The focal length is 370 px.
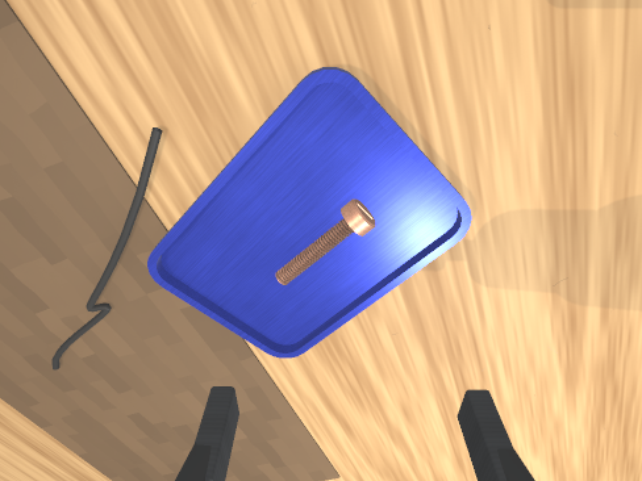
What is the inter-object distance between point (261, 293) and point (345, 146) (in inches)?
4.27

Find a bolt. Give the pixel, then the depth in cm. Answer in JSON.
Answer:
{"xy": [329, 239], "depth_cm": 19.9}

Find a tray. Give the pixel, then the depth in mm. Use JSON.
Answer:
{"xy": [300, 204], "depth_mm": 202}

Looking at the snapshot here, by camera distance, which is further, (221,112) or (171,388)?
(171,388)

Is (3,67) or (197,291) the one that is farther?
(197,291)

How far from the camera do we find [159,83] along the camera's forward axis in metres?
0.175

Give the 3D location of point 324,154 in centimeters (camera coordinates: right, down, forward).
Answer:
(0.2, -4.4, 18.7)

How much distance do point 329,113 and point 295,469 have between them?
33.5 cm

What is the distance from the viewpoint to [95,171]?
0.197 metres

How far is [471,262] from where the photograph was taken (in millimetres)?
226

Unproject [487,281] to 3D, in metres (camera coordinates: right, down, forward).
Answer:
(0.107, 0.027, 0.234)

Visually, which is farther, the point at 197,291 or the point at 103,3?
the point at 197,291

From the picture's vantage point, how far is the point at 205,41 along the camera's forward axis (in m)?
0.165

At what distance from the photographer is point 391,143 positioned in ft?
0.603

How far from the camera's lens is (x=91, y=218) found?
0.212 metres

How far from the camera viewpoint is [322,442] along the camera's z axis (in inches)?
13.02

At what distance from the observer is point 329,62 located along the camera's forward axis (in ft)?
0.555

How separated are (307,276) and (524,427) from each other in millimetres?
249

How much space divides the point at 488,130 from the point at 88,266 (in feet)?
0.799
